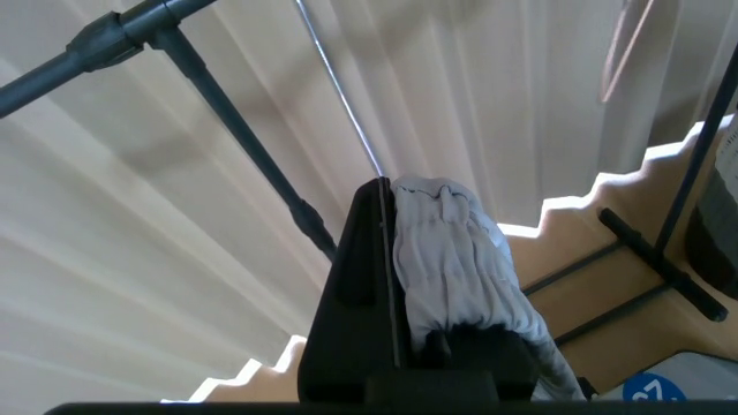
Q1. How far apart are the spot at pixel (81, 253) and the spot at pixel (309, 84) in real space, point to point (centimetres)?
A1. Best guess: 57.0 cm.

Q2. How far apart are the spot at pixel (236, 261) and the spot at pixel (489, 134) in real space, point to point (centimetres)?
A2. Best guess: 67.4 cm.

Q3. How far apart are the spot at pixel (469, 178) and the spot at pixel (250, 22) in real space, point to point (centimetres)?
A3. Best guess: 63.3 cm.

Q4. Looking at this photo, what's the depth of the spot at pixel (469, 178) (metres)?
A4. Looks like 0.968 m.

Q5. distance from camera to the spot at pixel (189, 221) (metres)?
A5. It's roughly 0.781 m from the lens.

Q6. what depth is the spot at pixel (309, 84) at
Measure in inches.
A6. It's roughly 25.9 in from the lens.

